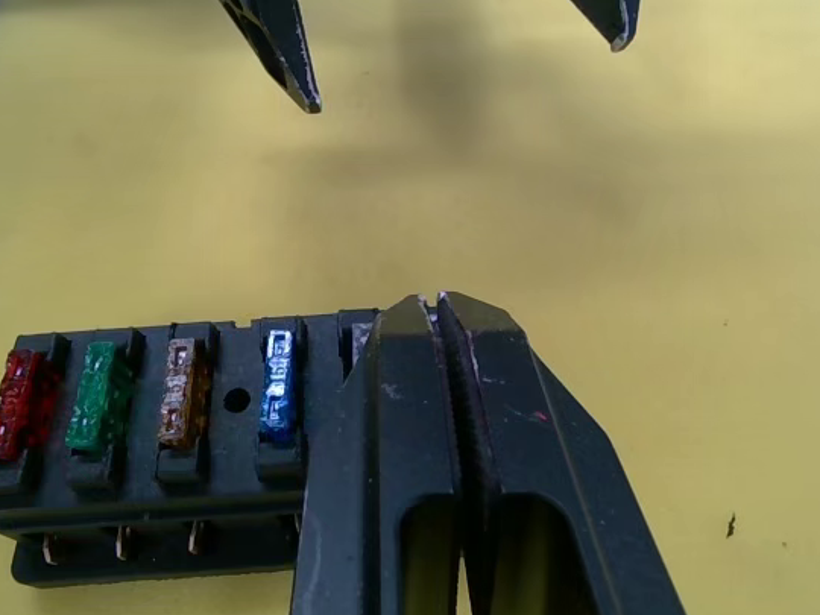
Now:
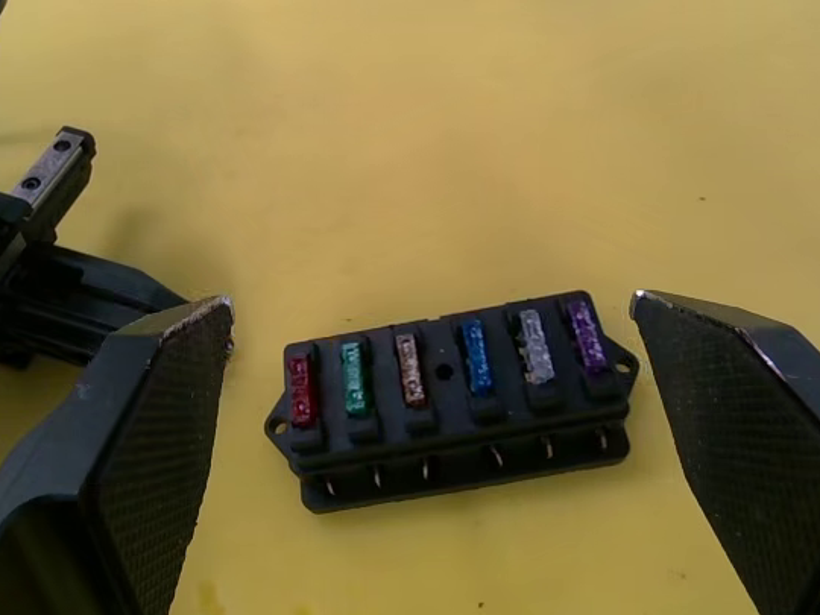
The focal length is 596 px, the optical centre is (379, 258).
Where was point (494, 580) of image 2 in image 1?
out of view
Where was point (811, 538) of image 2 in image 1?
on the gripper
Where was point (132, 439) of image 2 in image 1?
on the gripper
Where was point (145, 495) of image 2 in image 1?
on the gripper
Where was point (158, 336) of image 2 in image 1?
on the gripper
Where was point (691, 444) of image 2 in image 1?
on the gripper
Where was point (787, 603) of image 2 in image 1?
on the gripper
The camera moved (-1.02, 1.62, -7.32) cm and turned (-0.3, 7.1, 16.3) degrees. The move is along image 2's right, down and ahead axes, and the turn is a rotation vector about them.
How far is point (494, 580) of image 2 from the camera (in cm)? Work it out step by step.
Same point in image 1: out of view, so can't triangulate
Estimated depth ~ 15.6 cm
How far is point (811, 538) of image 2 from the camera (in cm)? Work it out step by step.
Same point in image 1: it moves with the camera, so can't triangulate
Estimated depth ~ 6.2 cm
